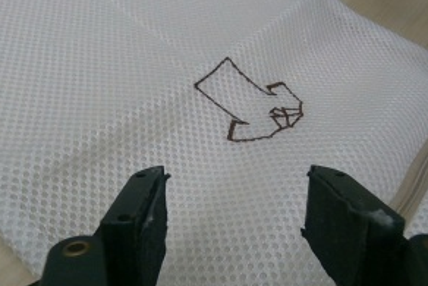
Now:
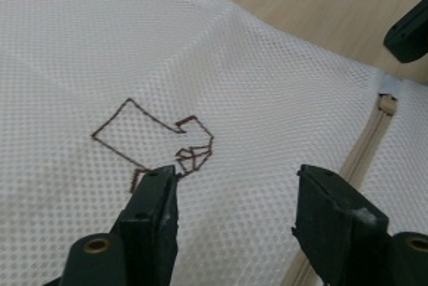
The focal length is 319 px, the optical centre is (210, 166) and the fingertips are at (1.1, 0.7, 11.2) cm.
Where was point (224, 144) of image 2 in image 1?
[313, 109]
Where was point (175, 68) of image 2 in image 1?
[267, 37]
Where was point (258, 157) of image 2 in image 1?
[343, 124]
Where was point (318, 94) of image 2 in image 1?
[398, 78]
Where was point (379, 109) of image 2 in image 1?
out of view
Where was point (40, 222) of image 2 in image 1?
[141, 157]
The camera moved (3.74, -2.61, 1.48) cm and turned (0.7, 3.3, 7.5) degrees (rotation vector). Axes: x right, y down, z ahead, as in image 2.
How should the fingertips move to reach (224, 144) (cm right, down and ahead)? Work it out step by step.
Same point in image 1: (313, 109)
Lens distortion: small
Without the rotation = (313, 109) rotated by (-0.7, -3.3, -7.5) degrees = (285, 102)
Shift in x = 285 − 224 = 61 px
Pixels from centre = 285 − 210 = 75 px
Depth = (focal length × move right − pixels from centre × move ahead) / shift = (319 × 3.74 − 75 × 1.48) / 61 = (1193.06 − 111) / 61 = 1082.06 / 61 = 17.7 cm
Right of the camera = (x − centre x) × depth / focal length = (224 − 210) × 17.7 / 319 = 0.8 cm
Down from the camera = (y − centre y) × depth / focal length = (144 − 166) × 17.7 / 319 = -1.2 cm
Offset = (right, down, depth) − fingertips = (0.8, -1.2, 17.7) − (1.1, 0.7, 11.2) = (-0.3, -1.9, 6.5) cm
Between the fingers? no
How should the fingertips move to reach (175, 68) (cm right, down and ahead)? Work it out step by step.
Same point in image 1: (267, 37)
Lens distortion: small
Without the rotation = (267, 37) rotated by (-0.7, -3.3, -7.5) degrees = (231, 37)
Shift in x = 231 − 175 = 56 px
Pixels from centre = 231 − 210 = 21 px
Depth = (focal length × move right − pixels from centre × move ahead) / shift = (319 × 3.74 − 21 × 1.48) / 56 = (1193.06 − 31.08) / 56 = 1161.98 / 56 = 20.7 cm
Right of the camera = (x − centre x) × depth / focal length = (175 − 210) × 20.7 / 319 = -2.3 cm
Down from the camera = (y − centre y) × depth / focal length = (68 − 166) × 20.7 / 319 = -6.4 cm
Offset = (right, down, depth) − fingertips = (-2.3, -6.4, 20.7) − (1.1, 0.7, 11.2) = (-3.4, -7.1, 9.5) cm
Between the fingers? no
